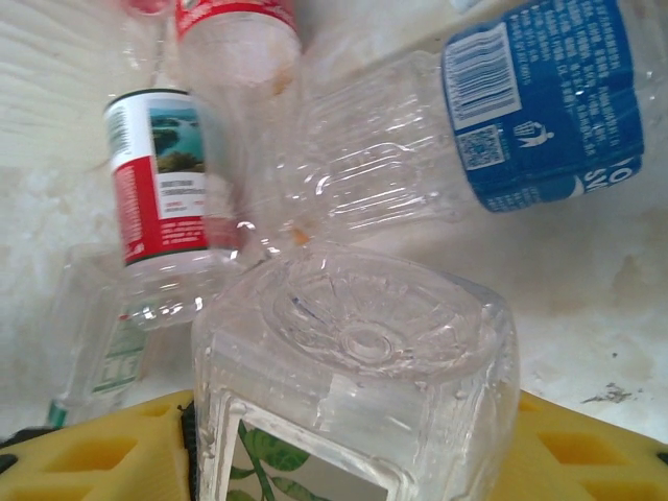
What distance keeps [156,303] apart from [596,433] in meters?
0.201

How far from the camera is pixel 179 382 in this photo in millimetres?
290

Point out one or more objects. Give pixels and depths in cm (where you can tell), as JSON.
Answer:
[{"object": "landscape-labelled bottle", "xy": [167, 177], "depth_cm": 21.2}, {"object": "square-based bottle", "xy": [355, 355]}]

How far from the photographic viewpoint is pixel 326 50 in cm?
22.3

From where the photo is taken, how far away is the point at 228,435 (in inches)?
2.88

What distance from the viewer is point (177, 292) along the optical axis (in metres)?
0.218

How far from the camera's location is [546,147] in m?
0.115

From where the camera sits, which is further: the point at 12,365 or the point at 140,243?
the point at 12,365

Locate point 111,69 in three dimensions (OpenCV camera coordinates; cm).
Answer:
(-15.1, -12.6, 27.6)

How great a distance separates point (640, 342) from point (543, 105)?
99 millimetres

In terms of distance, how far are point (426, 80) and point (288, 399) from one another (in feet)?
0.398

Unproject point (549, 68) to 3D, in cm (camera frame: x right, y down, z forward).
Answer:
(5.7, -5.0, 10.9)

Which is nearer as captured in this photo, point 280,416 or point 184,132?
point 280,416

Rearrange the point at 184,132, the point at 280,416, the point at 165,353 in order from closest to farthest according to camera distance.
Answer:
the point at 280,416 → the point at 184,132 → the point at 165,353

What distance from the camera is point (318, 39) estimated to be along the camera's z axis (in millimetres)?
225

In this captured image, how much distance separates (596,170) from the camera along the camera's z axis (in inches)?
4.63

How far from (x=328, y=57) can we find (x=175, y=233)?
0.407 ft

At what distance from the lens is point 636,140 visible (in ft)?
0.358
